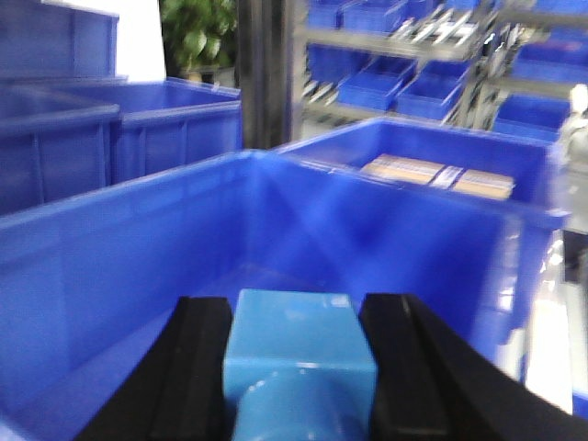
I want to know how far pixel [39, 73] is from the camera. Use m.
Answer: Maybe 1.080 meters.
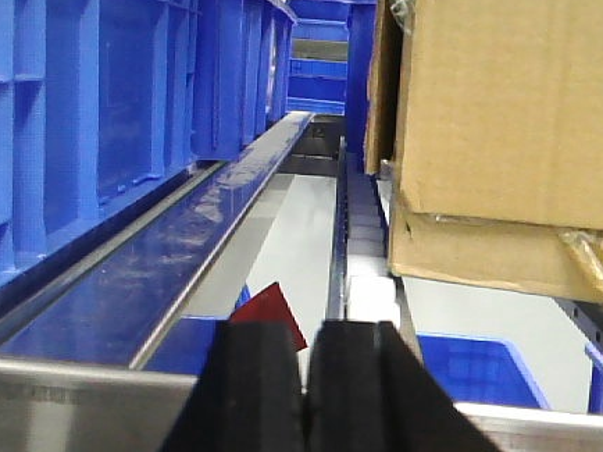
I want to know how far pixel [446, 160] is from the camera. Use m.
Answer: Maybe 0.316 meters.
